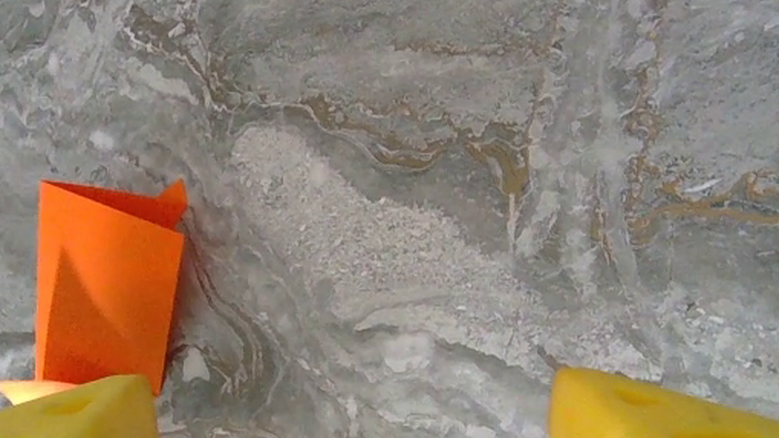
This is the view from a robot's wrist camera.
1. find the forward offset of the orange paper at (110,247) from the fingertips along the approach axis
About 187 millimetres, forward only.
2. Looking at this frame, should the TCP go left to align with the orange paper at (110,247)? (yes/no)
yes
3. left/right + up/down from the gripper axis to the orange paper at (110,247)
It's 119 millimetres left and 89 millimetres down.
